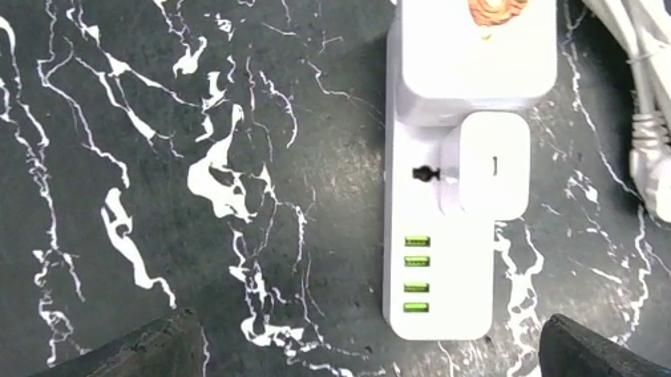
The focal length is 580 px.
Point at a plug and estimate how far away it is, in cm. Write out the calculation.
Position in the image: (484, 150)
Edge pixels: (484, 112), (484, 217)
Apparent size = 217 - 112 = 105 px
Physical size ≈ 4.1 cm
Depth = focal length * physical size / apparent size = 580 * 4.1 / 105 = 22.6 cm
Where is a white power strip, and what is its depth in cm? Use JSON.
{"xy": [472, 68], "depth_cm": 20.8}
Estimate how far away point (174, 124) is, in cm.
28.6
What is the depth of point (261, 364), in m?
0.296
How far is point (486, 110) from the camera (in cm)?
22.6
